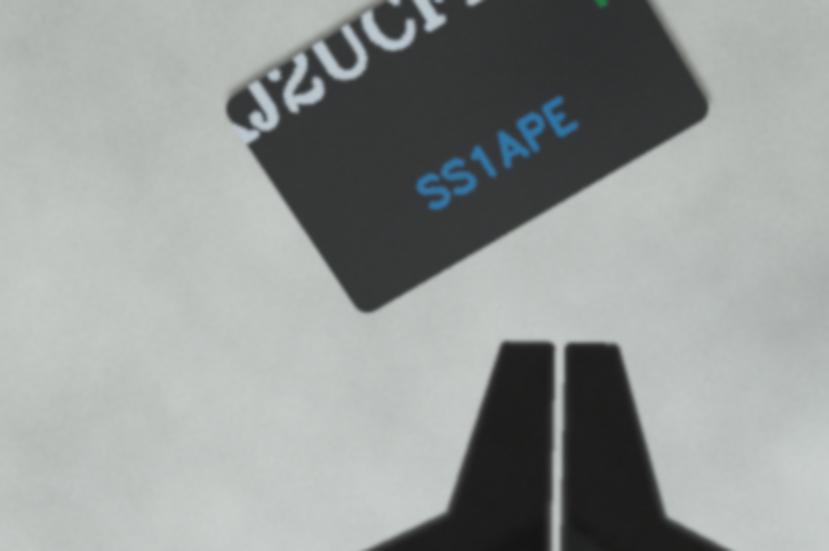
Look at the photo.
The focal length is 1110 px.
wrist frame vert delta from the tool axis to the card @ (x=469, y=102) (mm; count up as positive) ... 12
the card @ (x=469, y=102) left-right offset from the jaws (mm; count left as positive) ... 19
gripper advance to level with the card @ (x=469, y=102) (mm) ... 124
